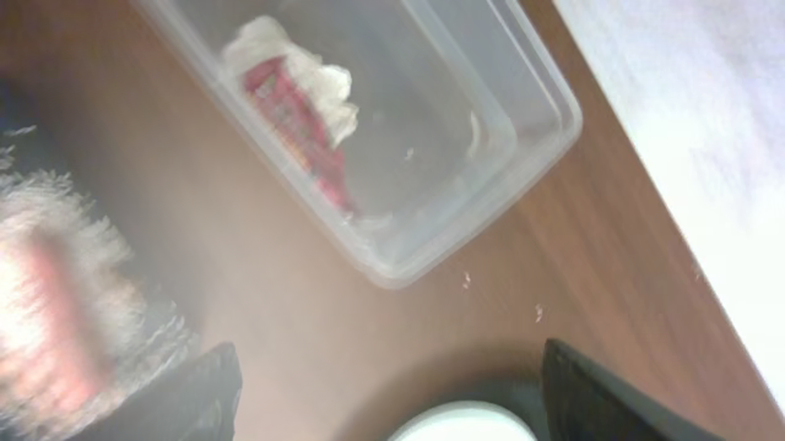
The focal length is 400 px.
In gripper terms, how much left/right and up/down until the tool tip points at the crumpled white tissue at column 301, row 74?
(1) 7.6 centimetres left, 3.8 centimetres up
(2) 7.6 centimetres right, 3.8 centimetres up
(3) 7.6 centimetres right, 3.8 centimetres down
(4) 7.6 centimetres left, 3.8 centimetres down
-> 1
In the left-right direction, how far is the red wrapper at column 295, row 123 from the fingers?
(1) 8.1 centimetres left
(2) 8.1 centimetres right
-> 1
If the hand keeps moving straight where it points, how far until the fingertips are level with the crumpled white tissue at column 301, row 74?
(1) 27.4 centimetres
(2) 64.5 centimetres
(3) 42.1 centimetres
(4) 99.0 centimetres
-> 1
